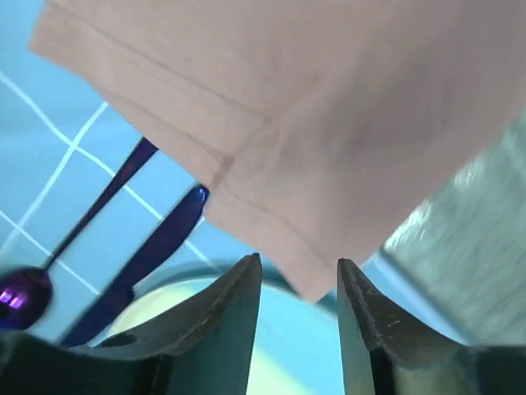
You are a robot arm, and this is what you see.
> How far do the arm's fingertips sit from the pink cloth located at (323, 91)?
1: 7.0 cm
2: 10.1 cm
2
> Is the purple utensil located at (16, 299) sitting left or right of the fingertips?
1: right
2: left
2
> From where this photo was taken, how far away is the purple utensil located at (16, 299)?
1: 106.2 cm
2: 53.7 cm
3: 210.0 cm
4: 27.2 cm
4
